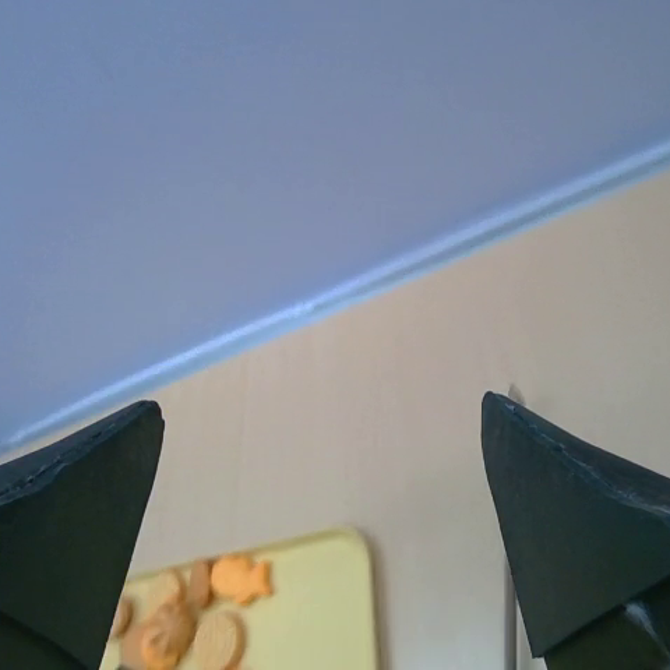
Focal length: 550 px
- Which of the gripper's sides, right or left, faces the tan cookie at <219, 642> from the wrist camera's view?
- left
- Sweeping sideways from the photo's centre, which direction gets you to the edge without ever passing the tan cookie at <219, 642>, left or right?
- right
